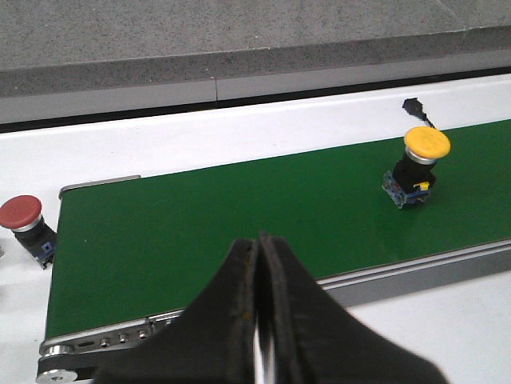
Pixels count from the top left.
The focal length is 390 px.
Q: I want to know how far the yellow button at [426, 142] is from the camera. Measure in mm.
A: Roughly 330 mm from the viewpoint.
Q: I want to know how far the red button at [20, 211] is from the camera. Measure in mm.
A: Roughly 365 mm from the viewpoint.
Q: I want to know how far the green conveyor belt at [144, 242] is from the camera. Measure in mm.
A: Roughly 352 mm from the viewpoint.
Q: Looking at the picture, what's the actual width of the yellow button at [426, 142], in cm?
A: About 3.6 cm, judging by the image.
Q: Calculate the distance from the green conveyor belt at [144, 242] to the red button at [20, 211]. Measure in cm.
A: Close to 12.2 cm.
